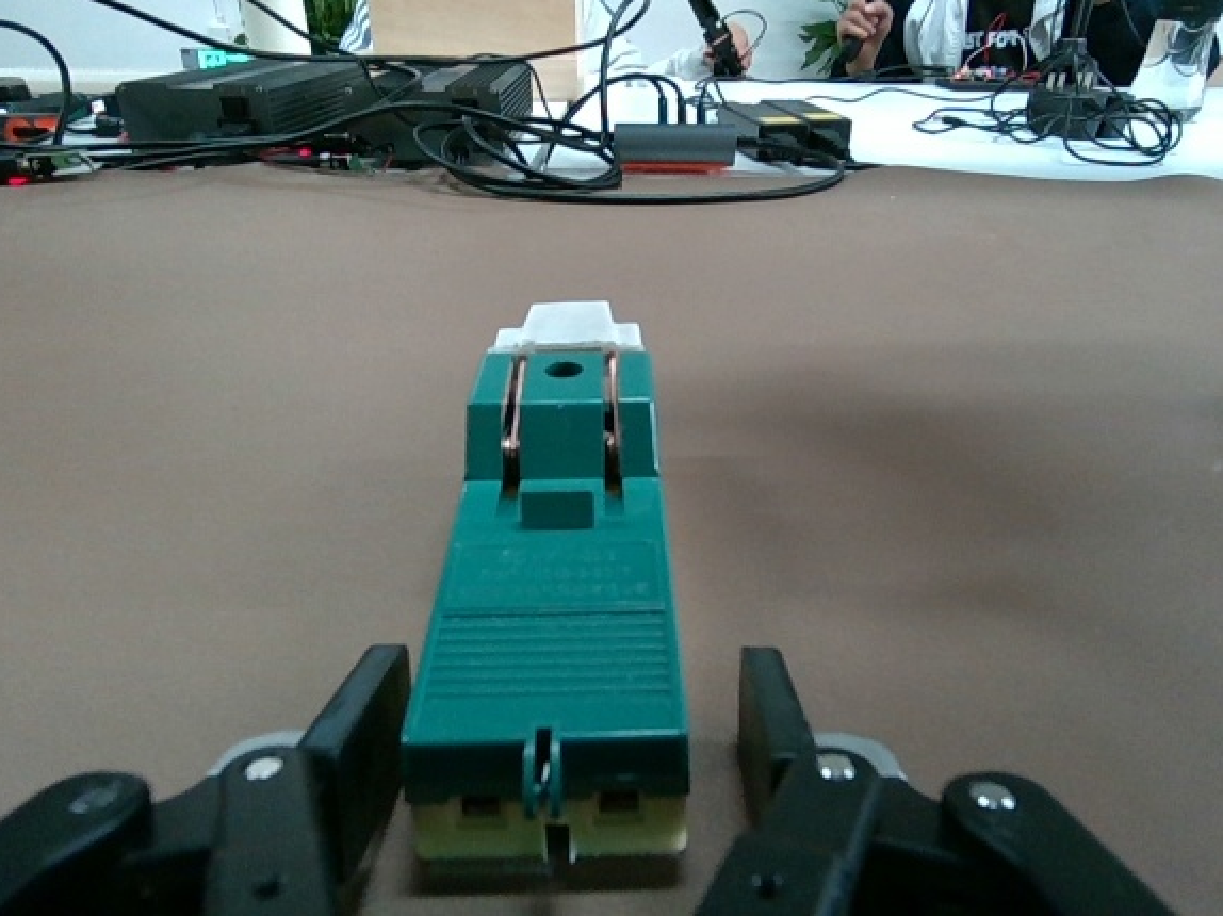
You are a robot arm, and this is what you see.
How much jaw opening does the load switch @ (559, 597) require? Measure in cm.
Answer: 4.3 centimeters
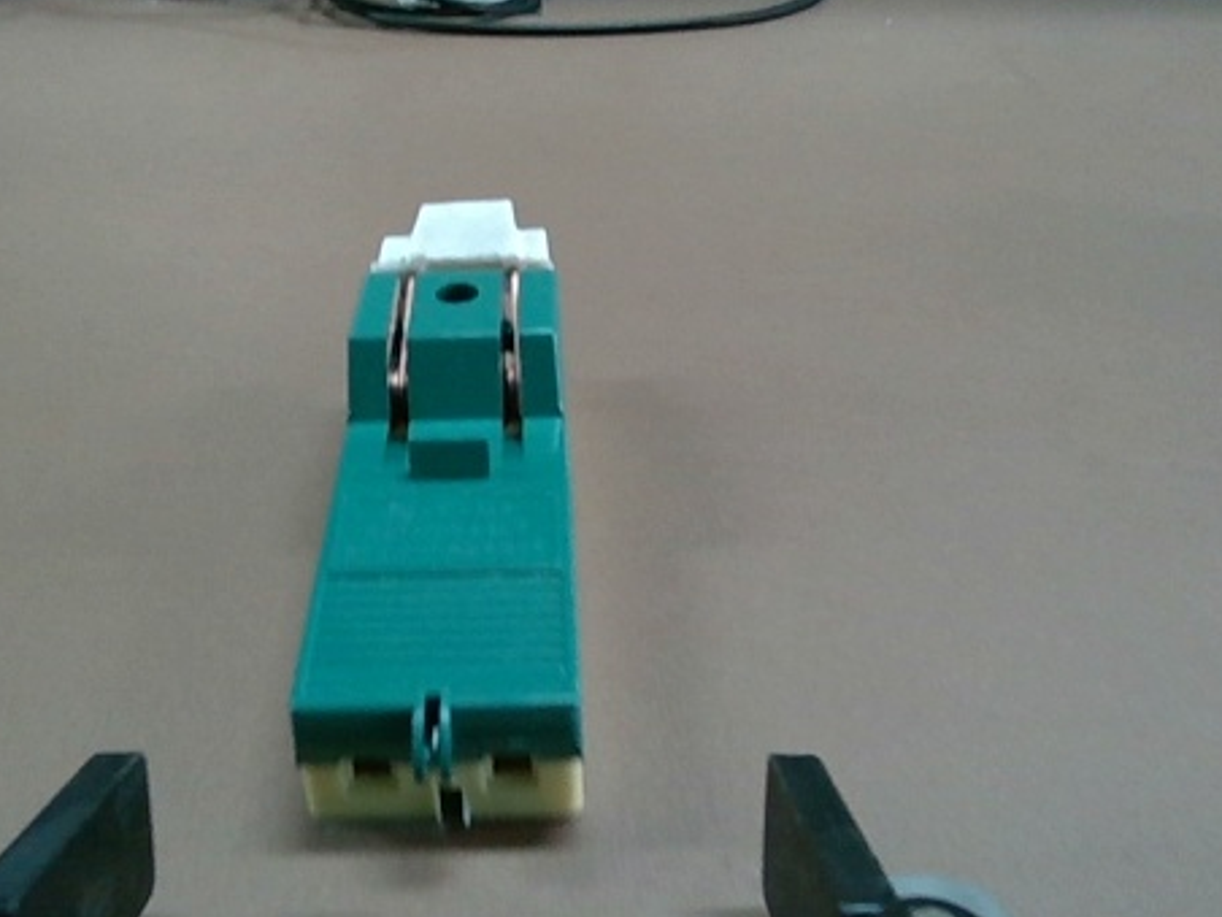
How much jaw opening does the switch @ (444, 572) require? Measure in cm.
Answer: 4.3 centimeters
